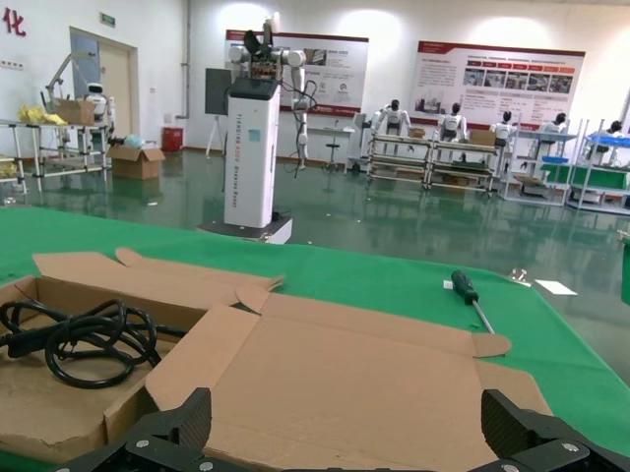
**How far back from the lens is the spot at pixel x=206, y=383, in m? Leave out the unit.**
0.316

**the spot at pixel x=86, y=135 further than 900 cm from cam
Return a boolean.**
false

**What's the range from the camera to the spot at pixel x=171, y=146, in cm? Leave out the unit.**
680.1

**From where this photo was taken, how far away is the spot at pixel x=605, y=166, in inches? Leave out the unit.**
203.9

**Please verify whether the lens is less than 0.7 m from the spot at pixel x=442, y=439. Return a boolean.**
true

